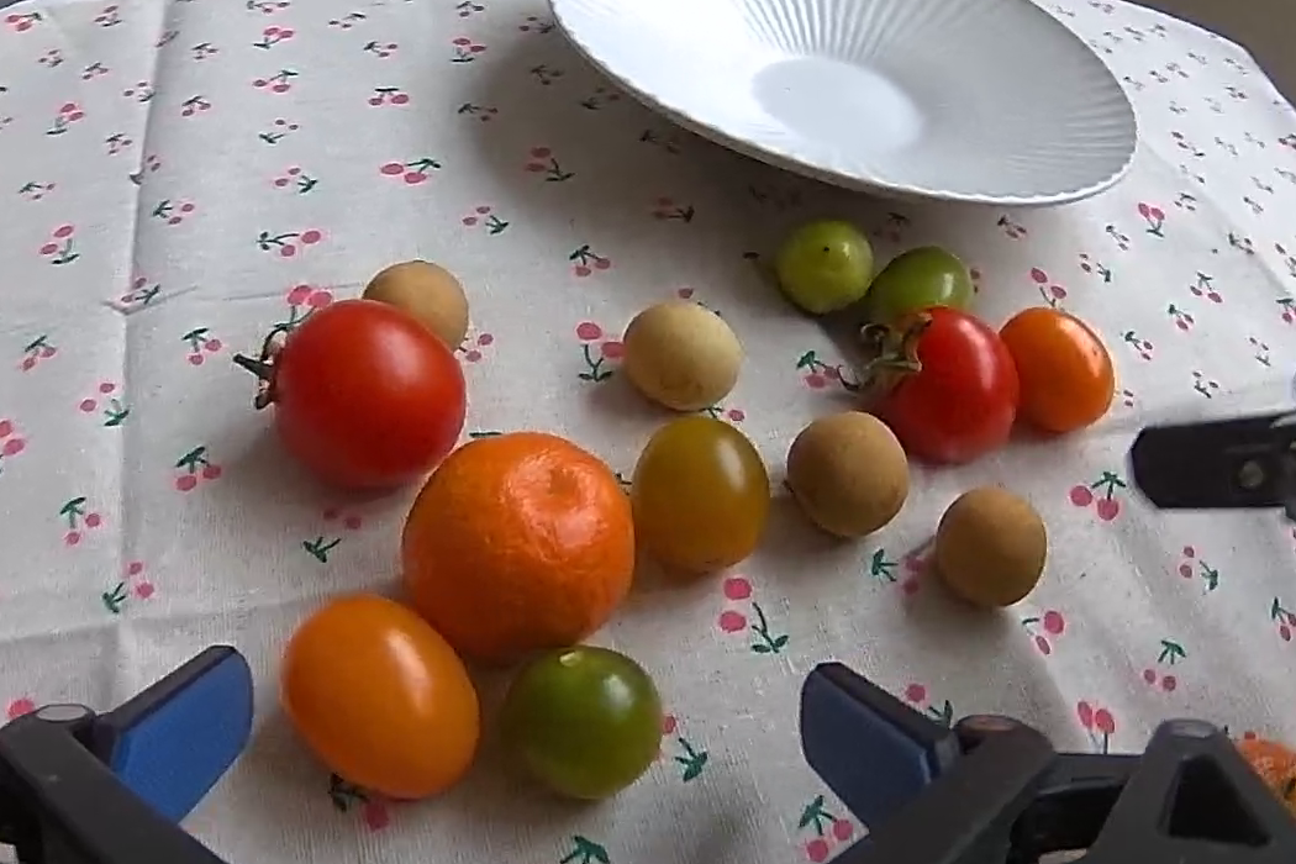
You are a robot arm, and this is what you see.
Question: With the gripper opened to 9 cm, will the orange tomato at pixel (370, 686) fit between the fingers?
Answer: Yes.

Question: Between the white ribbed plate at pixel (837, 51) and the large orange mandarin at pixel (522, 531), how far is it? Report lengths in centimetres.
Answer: 26.8 cm.

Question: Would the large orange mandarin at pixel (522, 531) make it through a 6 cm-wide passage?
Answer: Yes.

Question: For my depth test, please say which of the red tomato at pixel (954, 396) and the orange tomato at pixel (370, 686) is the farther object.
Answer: The red tomato.

